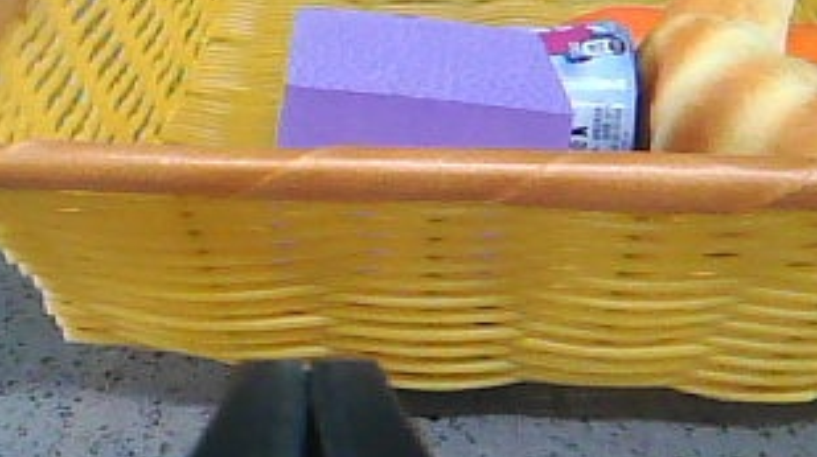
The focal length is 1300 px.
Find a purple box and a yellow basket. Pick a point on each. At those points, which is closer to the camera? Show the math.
Purple box: at (376, 77), depth ≈ 28.6 cm
Yellow basket: at (88, 109), depth ≈ 34.0 cm
Comparison: 28.6 < 34.0
Closer: purple box
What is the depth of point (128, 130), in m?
0.366
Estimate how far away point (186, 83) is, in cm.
42.7
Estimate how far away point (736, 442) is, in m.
0.282
